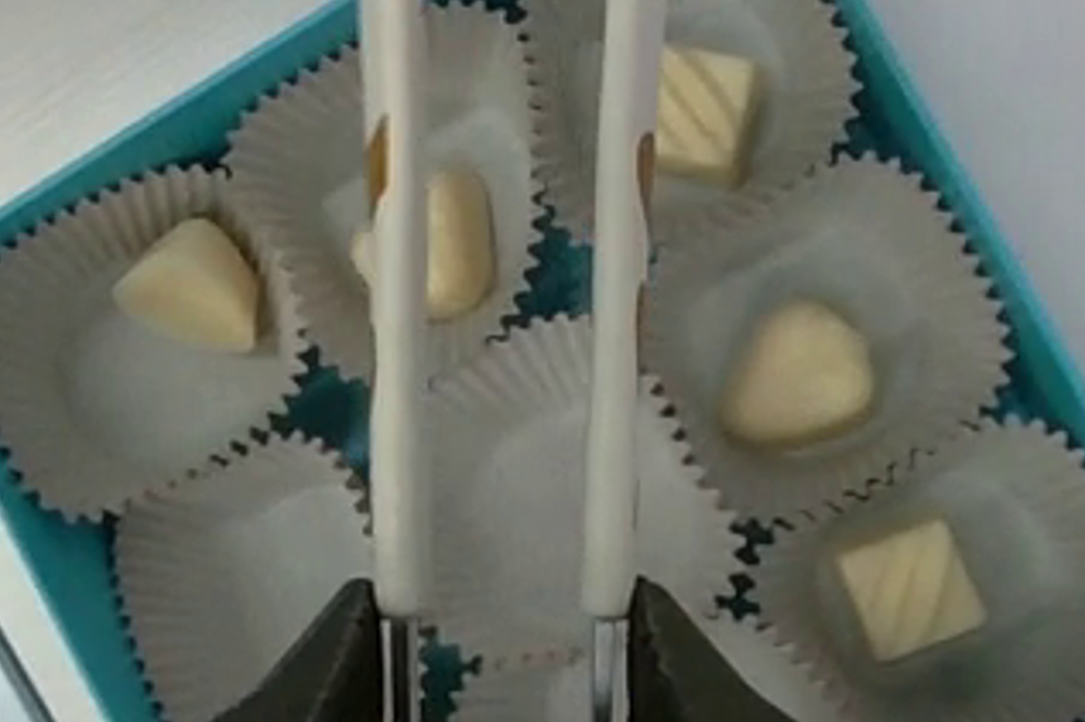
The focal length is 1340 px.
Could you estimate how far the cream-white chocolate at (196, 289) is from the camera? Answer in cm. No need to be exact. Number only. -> 28
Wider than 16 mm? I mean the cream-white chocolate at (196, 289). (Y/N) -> Y
